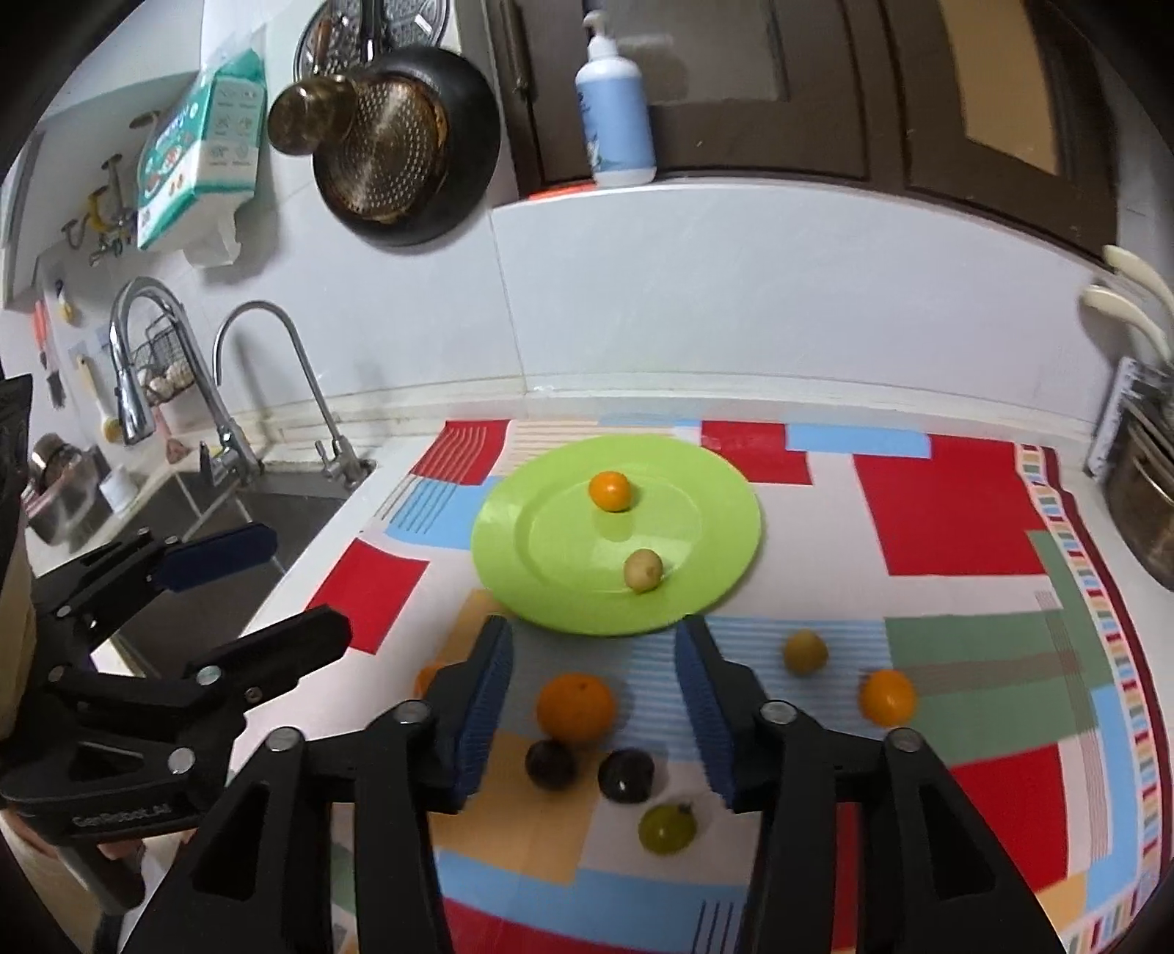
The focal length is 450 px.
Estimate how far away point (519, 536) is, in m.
0.349
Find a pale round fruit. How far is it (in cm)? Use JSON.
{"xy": [644, 571], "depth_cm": 28.2}
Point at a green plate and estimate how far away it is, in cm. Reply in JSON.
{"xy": [514, 529], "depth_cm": 35.4}
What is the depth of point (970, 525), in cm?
29.0
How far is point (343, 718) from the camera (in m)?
0.243
